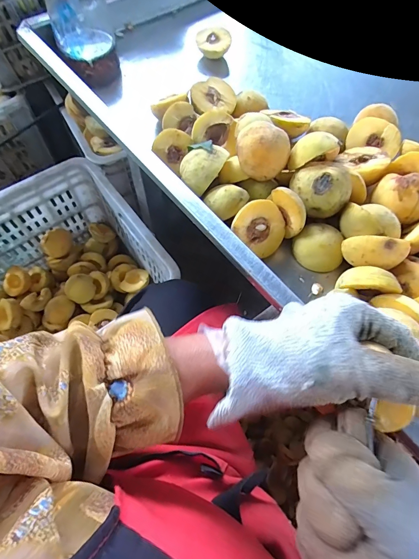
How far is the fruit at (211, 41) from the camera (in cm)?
58.6
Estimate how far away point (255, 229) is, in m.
0.389
